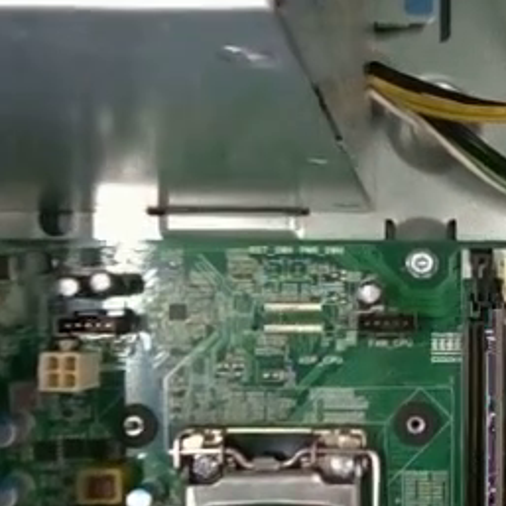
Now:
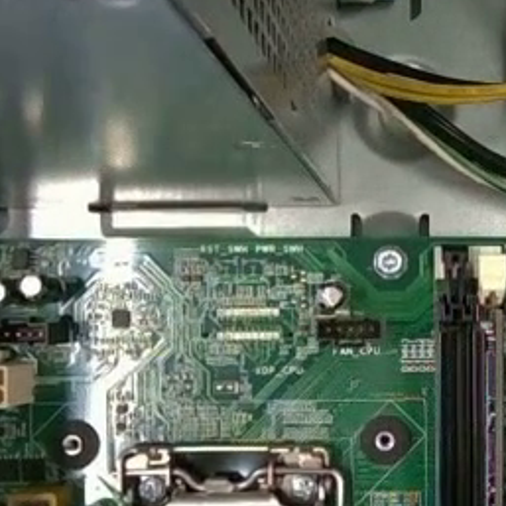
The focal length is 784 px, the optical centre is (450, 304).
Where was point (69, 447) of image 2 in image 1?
[130, 428]
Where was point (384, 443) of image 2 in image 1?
[415, 427]
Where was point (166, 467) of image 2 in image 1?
[219, 447]
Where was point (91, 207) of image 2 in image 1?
[150, 211]
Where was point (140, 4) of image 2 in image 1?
[278, 66]
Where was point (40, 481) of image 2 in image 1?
[103, 458]
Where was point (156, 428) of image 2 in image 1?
[209, 411]
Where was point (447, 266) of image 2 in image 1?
[474, 267]
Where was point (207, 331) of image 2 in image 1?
[256, 324]
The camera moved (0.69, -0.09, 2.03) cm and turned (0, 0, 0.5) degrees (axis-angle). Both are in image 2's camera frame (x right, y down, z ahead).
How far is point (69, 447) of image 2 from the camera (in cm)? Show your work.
Match in image 1: (130, 428)
Lens distortion: small
With the camera's turn undone = (130, 428) rotated by (0, 0, -0.5) degrees = (131, 431)
Parallax in x = 131 - 69 = 62 px
Pixels from centre = 131 - 450 = -319 px
Depth = (focal length · move right - pixels from centre · move ahead) / parallax = (784 · 0.69 - (-319) · 2.03) / 62 = (540.96 - (-647.57)) / 62 = 1188.53 / 62 = 19.2 cm
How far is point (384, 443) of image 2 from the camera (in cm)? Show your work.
Match in image 1: (415, 427)
Lens distortion: small
With the camera's turn undone = (415, 427) rotated by (0, 0, -0.5) degrees = (416, 427)
Parallax in x = 416 - 384 = 32 px
Pixels from centre = 416 - 450 = -34 px
Depth = (focal length · move right - pixels from centre · move ahead) / parallax = (784 · 0.69 - (-34) · 2.03) / 32 = (540.96 - (-69.02)) / 32 = 609.98 / 32 = 19.1 cm
